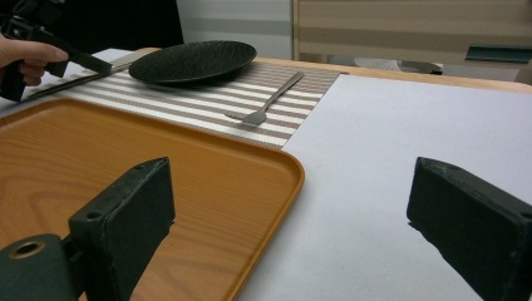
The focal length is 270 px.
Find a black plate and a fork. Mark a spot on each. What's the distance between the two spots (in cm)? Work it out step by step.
Black plate: at (191, 62), depth: about 47.6 cm
Fork: at (254, 118), depth: about 31.3 cm
Difference across the image: about 16.6 cm
Depth difference = 47.6 - 31.3 = 16.3 cm
Total distance = sqrt(difference across the image^2 + depth difference^2) = sqrt(16.6^2 + 16.3^2) = 23.3 cm
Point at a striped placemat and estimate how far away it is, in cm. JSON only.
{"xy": [192, 105], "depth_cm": 35.4}
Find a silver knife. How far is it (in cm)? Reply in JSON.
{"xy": [122, 67], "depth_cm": 51.0}
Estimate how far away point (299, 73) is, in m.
0.417
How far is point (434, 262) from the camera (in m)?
0.160
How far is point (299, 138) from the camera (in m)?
0.276
